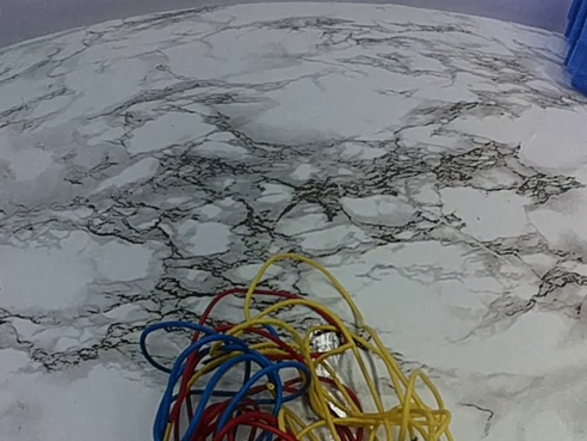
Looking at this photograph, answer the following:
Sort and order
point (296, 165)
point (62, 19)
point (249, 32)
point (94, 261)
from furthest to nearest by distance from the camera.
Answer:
point (62, 19), point (249, 32), point (296, 165), point (94, 261)

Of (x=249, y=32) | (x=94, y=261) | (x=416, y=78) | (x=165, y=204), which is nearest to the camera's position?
(x=94, y=261)

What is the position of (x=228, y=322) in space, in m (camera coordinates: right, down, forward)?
(-0.028, 0.043, 0.169)

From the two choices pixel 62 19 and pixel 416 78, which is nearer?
pixel 416 78

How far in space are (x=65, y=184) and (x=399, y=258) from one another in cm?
20.1

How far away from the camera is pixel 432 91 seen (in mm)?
299

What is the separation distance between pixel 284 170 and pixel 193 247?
0.232 feet

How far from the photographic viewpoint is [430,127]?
0.27 metres

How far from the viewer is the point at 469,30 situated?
40.6cm

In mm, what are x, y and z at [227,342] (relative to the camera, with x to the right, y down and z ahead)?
(-25, 44, 141)

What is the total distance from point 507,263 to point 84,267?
0.719ft

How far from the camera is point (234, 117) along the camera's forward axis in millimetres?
264

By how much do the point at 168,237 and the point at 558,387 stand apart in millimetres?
203

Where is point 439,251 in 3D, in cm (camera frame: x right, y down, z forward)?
(7.4, 1.5, 19.5)

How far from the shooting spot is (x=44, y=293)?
6.87 inches

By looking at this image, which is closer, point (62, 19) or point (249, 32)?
point (249, 32)

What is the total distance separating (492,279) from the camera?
18.4 centimetres

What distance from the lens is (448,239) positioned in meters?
0.20

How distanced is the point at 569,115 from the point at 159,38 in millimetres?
393

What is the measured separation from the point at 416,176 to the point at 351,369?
4.98 inches

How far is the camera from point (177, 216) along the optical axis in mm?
207

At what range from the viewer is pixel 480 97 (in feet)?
0.99

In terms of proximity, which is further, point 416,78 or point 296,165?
point 416,78
